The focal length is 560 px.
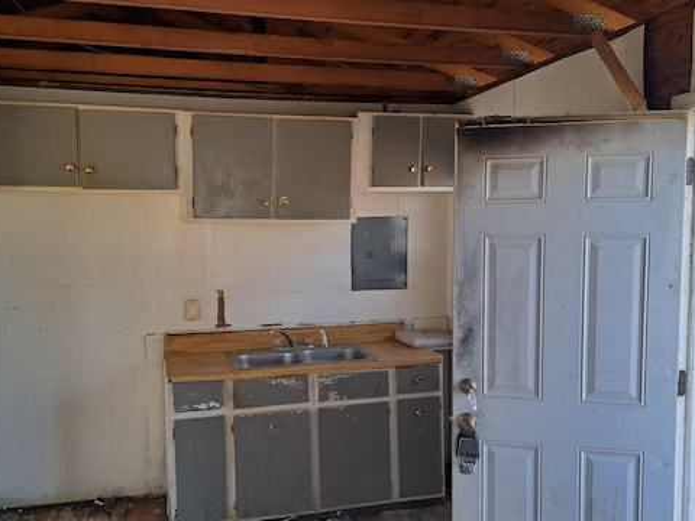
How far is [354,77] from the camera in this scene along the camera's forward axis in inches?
118

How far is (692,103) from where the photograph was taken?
1.97 meters

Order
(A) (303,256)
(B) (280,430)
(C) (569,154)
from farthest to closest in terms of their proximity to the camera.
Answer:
(A) (303,256)
(B) (280,430)
(C) (569,154)

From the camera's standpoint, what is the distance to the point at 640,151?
1968 millimetres

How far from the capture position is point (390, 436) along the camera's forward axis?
3241 millimetres

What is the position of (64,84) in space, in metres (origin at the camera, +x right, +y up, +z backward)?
(-1.62, 1.00, -3.11)

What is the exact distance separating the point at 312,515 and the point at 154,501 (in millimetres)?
979

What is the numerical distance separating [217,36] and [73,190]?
1225 mm

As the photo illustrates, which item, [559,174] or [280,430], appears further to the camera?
[280,430]

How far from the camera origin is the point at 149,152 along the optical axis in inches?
119

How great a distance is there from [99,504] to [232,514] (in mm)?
905

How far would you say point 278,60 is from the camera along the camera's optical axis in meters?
2.98

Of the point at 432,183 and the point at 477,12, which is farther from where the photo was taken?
the point at 432,183

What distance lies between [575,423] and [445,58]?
1.69 m

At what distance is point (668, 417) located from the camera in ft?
6.55

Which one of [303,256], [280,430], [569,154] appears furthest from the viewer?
[303,256]

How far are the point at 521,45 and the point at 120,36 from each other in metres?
1.79

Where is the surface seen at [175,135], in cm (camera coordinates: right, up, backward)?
(-96, 70, -308)

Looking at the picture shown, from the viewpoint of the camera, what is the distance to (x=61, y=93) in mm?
3143

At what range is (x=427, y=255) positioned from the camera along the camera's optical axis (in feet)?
12.7

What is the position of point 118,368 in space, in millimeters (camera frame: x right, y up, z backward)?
(-1390, -653, -3317)

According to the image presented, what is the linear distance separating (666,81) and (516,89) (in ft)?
3.36

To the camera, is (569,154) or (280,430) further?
(280,430)
